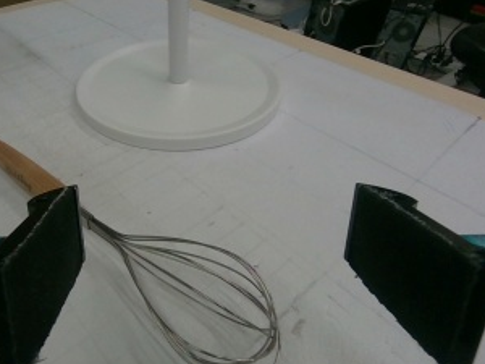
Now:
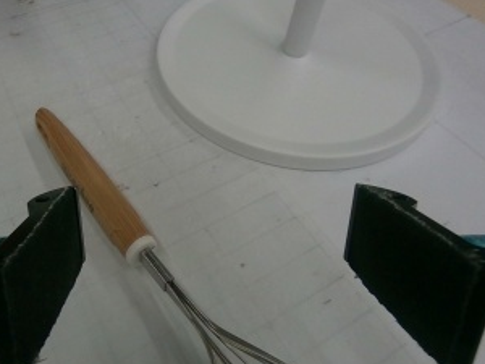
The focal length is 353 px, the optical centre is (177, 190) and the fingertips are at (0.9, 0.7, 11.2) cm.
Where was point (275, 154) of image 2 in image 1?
[168, 141]
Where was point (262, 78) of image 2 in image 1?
[156, 98]
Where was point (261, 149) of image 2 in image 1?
[157, 139]
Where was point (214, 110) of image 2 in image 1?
[121, 121]
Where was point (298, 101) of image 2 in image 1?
[183, 108]
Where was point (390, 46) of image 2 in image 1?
[245, 70]
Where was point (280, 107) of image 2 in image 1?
[170, 114]
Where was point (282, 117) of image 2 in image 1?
[171, 119]
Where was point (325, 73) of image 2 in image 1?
[201, 90]
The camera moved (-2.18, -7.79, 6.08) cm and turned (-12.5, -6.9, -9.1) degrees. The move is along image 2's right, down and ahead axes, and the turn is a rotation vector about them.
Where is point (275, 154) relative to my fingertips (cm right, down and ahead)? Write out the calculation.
Match in image 1: (168, 141)
Lens distortion: small
With the camera's turn undone = (168, 141) rotated by (12.5, 6.9, 9.1) degrees = (226, 61)
Shift in y = 61 − 154 = -93 px
Pixels from centre = 61 − 190 = -129 px
Depth = (focal length × move down − pixels from centre × move ahead) ÷ shift = (353 × (-7.79) − (-129) × 6.08) ÷ (-93) = (-2749.87 − (-784.32)) ÷ (-93) = -1965.55 ÷ (-93) = 21.1 cm
Right of the camera = (x − centre x) × depth ÷ focal length = (275 − 177) × 21.1 ÷ 353 = 5.9 cm
Down from the camera = (y − centre y) × depth ÷ focal length = (154 − 190) × 21.1 ÷ 353 = -2.2 cm
From the fingertips = (right, down, depth) − fingertips = (5.9, -2.2, 21.1) − (0.9, 0.7, 11.2) = (5.0, -2.9, 9.9) cm
Between the fingers? no
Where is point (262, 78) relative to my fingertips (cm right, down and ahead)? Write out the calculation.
Match in image 1: (156, 98)
Lens distortion: small
With the camera's turn undone = (156, 98) rotated by (12.5, 6.9, 9.1) degrees = (221, 10)
Shift in y = 10 − 78 = -68 px
Pixels from centre = 10 − 190 = -180 px
Depth = (focal length × move down − pixels from centre × move ahead) ÷ shift = (353 × (-7.79) − (-180) × 6.08) ÷ (-68) = (-2749.87 − (-1094.4)) ÷ (-68) = -1655.47 ÷ (-68) = 24.3 cm
Right of the camera = (x − centre x) × depth ÷ focal length = (262 − 177) × 24.3 ÷ 353 = 5.9 cm
Down from the camera = (y − centre y) × depth ÷ focal length = (78 − 190) × 24.3 ÷ 353 = -7.7 cm
From the fingertips = (right, down, depth) − fingertips = (5.9, -7.7, 24.3) − (0.9, 0.7, 11.2) = (5.0, -8.4, 13.1) cm
Between the fingers? no
